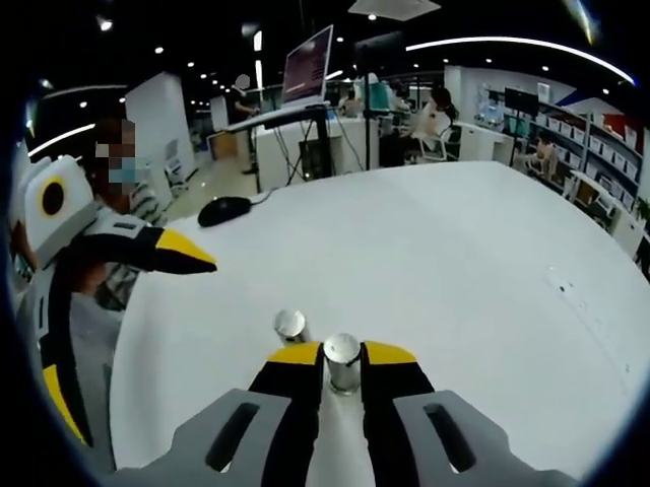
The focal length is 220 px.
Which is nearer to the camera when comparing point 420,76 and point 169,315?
point 169,315

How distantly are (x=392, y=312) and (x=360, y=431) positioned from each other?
111 millimetres

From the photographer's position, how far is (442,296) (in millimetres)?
197

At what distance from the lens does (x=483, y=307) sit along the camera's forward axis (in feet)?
0.582

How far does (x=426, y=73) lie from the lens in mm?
3603

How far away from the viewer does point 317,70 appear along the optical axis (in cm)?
41.8

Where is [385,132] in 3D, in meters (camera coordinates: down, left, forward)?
(-1.162, -0.499, 1.899)

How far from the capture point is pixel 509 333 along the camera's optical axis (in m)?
0.147

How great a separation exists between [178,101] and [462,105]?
19.450ft

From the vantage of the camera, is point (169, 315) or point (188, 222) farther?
point (188, 222)

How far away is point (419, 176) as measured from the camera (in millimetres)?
473

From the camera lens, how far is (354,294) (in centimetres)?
21.1

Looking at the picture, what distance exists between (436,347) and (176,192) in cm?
385.7

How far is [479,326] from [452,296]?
44mm

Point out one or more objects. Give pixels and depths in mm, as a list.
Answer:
- short upright steel pin (342, 366): 100 mm

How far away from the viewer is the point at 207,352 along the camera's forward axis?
6.22 inches

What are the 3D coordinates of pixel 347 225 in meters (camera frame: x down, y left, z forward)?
(-0.033, -0.018, 0.312)

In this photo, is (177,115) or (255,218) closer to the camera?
(255,218)
